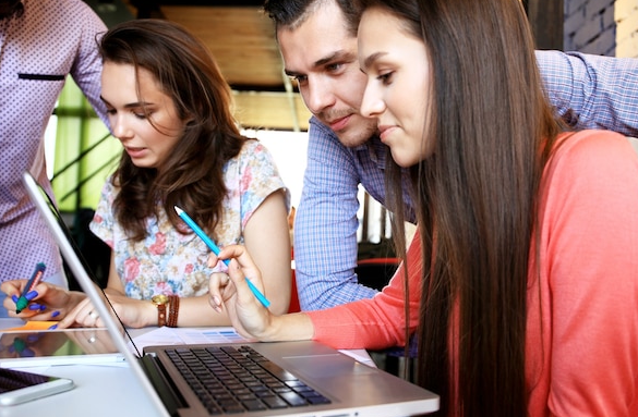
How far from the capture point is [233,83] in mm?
7345

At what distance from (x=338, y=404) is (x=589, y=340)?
30 cm

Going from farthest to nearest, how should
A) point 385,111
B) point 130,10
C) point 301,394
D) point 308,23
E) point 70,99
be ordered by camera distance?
point 70,99, point 130,10, point 308,23, point 385,111, point 301,394

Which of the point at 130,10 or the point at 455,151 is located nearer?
the point at 455,151

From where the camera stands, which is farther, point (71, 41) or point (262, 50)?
point (262, 50)

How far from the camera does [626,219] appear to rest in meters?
0.72

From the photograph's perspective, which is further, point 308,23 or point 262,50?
point 262,50

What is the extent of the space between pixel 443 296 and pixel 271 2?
893mm

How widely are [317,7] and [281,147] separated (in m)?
8.13

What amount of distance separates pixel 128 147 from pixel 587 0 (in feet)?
5.42

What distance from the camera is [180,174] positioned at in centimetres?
160

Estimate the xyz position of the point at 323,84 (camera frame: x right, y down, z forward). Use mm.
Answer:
(9, -262, 1400)

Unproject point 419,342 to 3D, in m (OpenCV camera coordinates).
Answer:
(0.14, 0.19, 0.95)

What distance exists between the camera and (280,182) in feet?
5.36

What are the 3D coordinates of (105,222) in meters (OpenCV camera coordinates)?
(-0.55, 0.04, 1.70)

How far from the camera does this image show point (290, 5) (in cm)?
144

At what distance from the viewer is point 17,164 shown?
1.78 meters

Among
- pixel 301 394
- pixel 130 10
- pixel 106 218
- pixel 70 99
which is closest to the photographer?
pixel 301 394

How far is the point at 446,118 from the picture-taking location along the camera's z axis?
2.79 ft

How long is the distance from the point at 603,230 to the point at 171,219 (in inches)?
42.4

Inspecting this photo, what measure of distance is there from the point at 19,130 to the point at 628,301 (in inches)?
62.0

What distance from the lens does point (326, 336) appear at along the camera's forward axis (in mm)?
1006

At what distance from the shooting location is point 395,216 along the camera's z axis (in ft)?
3.68
